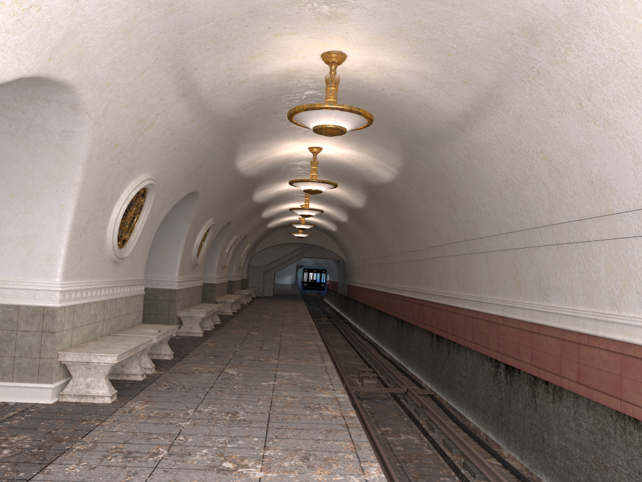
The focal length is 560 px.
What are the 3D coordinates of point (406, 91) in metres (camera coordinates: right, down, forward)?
(1.10, -1.92, 7.15)

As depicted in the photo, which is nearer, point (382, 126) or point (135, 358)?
point (135, 358)

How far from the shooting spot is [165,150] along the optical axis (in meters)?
7.35

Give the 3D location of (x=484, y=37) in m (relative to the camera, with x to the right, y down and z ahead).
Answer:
(1.52, -1.89, 5.17)

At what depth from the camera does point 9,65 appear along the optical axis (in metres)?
3.66

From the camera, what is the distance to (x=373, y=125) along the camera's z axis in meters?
8.99

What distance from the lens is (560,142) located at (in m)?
5.62

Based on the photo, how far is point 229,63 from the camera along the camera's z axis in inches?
242

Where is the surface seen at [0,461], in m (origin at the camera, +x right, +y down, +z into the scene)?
(-2.29, 1.57, 3.96)

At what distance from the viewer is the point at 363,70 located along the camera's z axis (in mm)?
6888

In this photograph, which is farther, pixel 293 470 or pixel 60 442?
pixel 60 442

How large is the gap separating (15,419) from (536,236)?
6.07m

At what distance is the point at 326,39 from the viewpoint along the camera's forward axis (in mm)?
6049

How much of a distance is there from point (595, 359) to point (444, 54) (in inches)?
140

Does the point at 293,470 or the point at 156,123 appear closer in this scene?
the point at 293,470

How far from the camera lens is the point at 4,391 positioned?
221 inches

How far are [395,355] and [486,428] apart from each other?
7.81m

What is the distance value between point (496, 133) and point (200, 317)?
7499 mm

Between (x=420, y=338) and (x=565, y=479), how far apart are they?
7439 mm

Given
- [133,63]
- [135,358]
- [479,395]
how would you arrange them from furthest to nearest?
[479,395] → [135,358] → [133,63]

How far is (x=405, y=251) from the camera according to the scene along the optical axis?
1495 cm

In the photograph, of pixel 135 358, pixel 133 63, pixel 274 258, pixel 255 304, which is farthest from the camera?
pixel 274 258

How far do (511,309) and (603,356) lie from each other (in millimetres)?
2362
